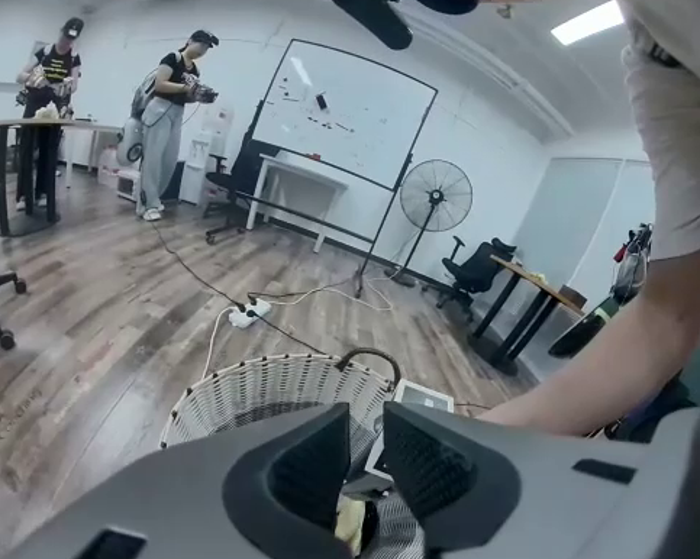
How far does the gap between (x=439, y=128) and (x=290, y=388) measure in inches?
118.90

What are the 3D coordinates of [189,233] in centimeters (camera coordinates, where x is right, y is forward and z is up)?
(-129.8, 156.2, 38.5)

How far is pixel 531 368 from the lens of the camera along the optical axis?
1655 millimetres

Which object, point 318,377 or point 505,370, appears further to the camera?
point 505,370

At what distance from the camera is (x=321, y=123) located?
1.474 meters

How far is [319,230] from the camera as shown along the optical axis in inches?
105.80

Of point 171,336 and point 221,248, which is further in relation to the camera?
point 221,248

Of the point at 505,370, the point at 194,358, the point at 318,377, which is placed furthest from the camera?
the point at 505,370

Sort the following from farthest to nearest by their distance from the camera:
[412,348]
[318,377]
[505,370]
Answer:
[505,370], [412,348], [318,377]

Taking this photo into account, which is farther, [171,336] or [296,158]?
[296,158]

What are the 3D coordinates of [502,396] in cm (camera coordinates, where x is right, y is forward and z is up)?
(99.9, 113.0, -75.9)

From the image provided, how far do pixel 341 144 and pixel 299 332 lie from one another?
138.1cm

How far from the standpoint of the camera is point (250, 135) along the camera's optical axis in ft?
4.902

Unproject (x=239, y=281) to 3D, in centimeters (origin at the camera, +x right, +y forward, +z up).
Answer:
(-65.9, 124.6, -0.6)

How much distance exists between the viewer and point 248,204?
2.447 meters

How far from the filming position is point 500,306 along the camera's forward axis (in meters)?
1.695

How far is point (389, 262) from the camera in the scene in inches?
111.16

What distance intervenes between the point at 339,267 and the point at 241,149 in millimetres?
1752

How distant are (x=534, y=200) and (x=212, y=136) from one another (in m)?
4.011

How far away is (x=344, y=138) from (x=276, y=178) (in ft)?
4.008

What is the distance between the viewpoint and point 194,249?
1.378 meters

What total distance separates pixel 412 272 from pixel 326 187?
1.538 meters

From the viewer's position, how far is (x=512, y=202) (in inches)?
96.80
